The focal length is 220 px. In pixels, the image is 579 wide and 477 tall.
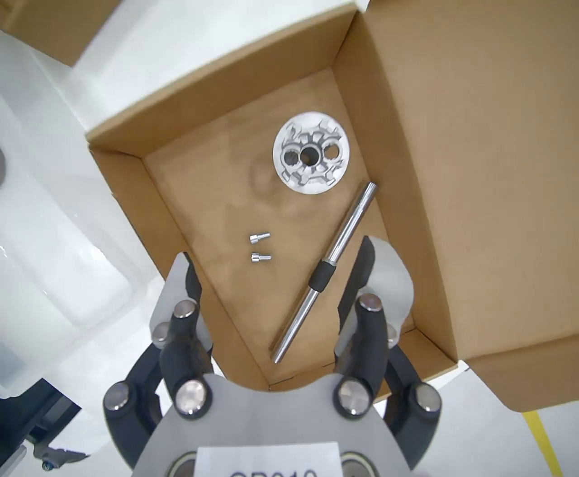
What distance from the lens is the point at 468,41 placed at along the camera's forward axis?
126 millimetres

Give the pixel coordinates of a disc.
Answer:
(310, 154)

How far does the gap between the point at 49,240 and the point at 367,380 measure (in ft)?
1.07

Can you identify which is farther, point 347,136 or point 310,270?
point 310,270

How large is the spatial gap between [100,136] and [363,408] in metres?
0.20

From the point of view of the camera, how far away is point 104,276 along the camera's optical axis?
23.9cm

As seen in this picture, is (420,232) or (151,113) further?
(420,232)

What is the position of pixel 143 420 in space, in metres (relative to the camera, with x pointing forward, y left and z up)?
(0.068, 0.044, -0.060)

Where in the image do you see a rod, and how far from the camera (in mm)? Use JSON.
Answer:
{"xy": [323, 271], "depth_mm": 229}

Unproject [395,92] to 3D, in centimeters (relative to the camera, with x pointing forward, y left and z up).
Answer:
(14.3, -8.1, 10.1)

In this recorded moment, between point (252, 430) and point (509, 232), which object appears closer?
point (252, 430)

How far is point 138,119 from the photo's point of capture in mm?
144

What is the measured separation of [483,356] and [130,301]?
0.38m

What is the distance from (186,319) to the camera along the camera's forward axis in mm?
83

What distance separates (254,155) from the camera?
0.21m

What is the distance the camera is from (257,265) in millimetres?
240

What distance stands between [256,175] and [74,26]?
19.6cm

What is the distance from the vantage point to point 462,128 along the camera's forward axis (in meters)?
0.15

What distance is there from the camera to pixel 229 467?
46 mm
